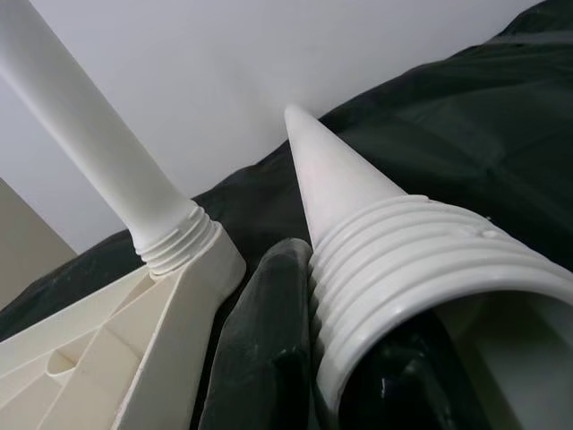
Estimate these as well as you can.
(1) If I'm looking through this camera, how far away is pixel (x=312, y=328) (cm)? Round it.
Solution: ~7 centimeters.
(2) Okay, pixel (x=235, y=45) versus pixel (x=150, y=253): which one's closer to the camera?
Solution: Pixel (x=150, y=253).
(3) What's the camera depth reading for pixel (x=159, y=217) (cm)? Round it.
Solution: ~23 centimeters.
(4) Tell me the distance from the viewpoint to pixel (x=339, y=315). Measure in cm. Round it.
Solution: ~6 centimeters.
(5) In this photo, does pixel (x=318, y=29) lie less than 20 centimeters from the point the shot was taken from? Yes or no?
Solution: No.
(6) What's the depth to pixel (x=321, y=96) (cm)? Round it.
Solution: ~41 centimeters.
